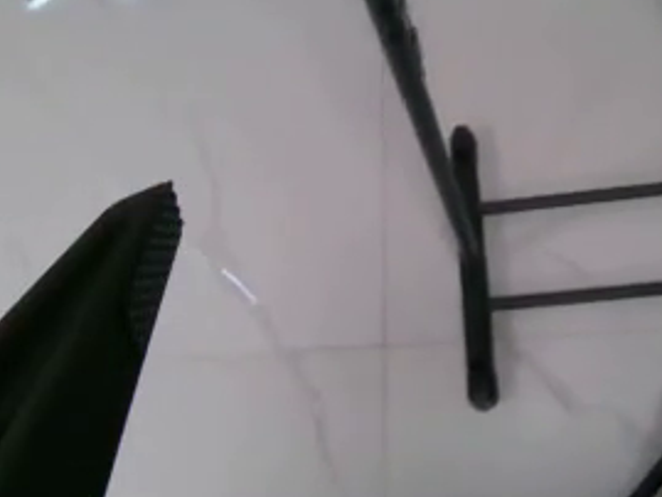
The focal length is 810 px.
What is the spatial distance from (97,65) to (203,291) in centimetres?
43.8

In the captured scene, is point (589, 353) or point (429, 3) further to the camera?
point (429, 3)

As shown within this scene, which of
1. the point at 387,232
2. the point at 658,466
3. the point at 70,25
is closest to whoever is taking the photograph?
the point at 658,466

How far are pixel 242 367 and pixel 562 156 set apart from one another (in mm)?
531

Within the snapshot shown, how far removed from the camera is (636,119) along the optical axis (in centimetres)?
109.0

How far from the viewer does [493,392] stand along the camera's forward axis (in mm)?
999

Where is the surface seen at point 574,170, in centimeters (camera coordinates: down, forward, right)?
(-10.8, 108.7, 34.4)

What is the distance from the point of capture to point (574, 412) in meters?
0.980

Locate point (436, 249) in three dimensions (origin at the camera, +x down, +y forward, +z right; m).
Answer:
(0.002, 1.096, 0.150)

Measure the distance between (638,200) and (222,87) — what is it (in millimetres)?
648

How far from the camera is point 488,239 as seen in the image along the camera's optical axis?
108.4 cm

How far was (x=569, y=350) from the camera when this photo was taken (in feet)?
3.305

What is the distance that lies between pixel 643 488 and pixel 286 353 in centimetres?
48.5

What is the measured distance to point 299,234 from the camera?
1.151m

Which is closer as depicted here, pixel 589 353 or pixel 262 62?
pixel 589 353

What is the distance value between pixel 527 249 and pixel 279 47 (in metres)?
0.509

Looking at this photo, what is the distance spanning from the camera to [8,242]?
1244mm

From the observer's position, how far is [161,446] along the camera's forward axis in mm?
1087

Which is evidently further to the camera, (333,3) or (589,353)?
(333,3)

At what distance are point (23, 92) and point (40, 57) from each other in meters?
0.066

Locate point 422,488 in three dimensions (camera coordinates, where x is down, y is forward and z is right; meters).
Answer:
(0.299, 0.992, 0.117)

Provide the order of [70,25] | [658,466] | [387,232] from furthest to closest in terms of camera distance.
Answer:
[70,25] > [387,232] > [658,466]

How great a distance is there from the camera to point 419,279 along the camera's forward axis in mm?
1088
